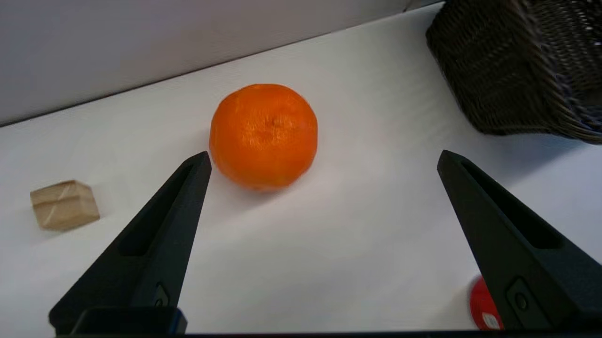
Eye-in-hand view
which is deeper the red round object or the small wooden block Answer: the red round object
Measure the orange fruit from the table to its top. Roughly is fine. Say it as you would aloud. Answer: seven centimetres
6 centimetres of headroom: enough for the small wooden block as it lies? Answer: yep
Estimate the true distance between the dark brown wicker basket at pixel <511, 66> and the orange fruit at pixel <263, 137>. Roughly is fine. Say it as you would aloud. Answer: twenty centimetres
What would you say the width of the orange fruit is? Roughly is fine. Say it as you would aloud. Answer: seven centimetres
